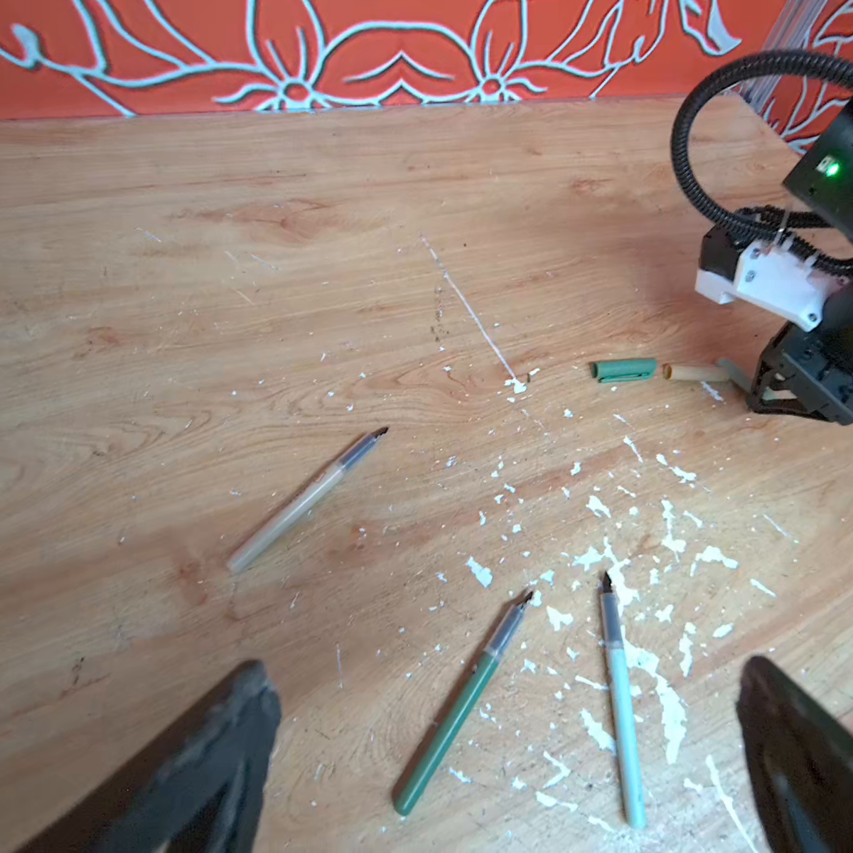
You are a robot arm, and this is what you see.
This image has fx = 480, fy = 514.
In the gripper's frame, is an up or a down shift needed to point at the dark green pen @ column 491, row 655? down
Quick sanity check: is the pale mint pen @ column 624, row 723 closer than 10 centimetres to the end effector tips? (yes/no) no
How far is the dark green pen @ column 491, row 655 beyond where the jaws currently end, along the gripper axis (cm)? 12.3
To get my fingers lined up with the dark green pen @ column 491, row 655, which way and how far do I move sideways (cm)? 0.3 to the left
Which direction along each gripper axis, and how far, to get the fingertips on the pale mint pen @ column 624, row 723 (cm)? 7.3 to the right; 18.3 down; 10.6 forward
